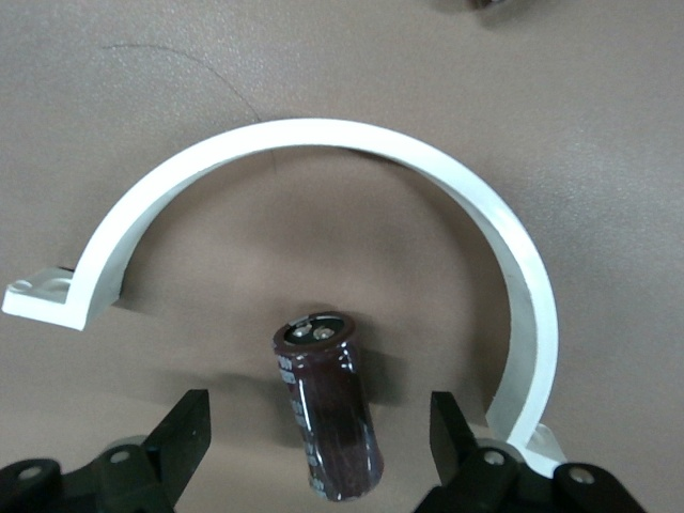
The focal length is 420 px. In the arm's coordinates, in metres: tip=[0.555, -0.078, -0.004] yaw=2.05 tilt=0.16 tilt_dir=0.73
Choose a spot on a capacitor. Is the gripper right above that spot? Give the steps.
Capacitor: pixel (329, 403)
Spot straight below the gripper: (319, 417)
Gap right in the picture ≈ 0.004 m
Gap up in the picture ≈ 0.021 m
Picture right, in the arm's axes = (cos(yaw), sin(yaw)) = (cos(2.05), sin(2.05)) = (-0.461, 0.887)
Picture up, in the arm's axes = (-sin(yaw), cos(yaw)) = (-0.887, -0.461)
Move = gap right * picture right + gap up * picture up = 0.004 * (-0.461, 0.887) + 0.021 * (-0.887, -0.461) = (-0.020, -0.006) m
New position = tip + move = (0.555, -0.078) + (-0.020, -0.006) = (0.535, -0.084) m
Length of the move = sqrt((-0.020)^2 + (-0.006)^2) = 0.021 m
Lined up (within 0.02 m)? 0.021 >= 0.02, so no
